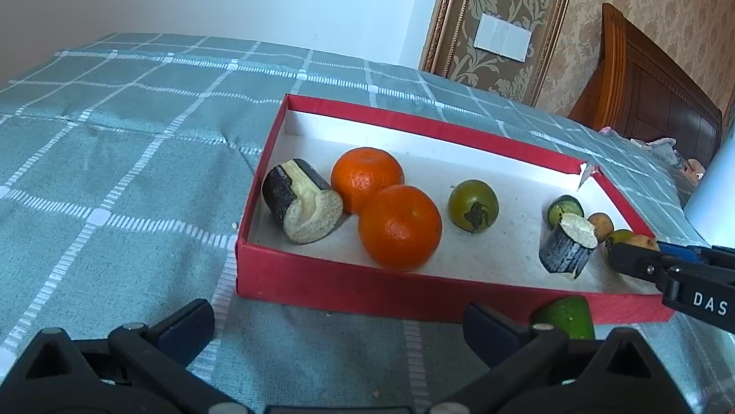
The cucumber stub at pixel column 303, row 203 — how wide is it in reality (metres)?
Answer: 0.046 metres
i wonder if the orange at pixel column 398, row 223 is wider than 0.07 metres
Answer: No
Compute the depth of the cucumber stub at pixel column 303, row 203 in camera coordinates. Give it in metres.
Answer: 0.189 metres
